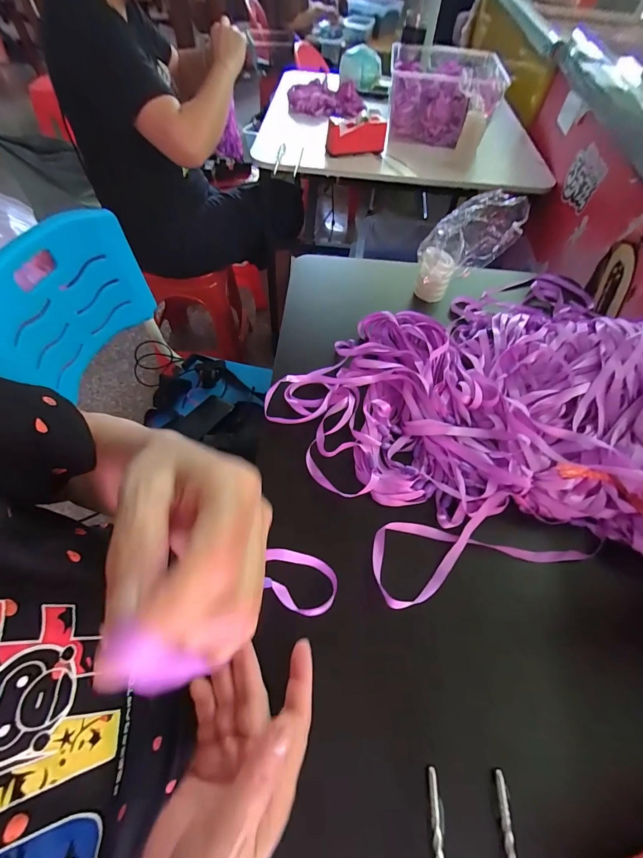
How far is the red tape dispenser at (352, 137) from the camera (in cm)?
94.0
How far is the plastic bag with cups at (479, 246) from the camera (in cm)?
50.0
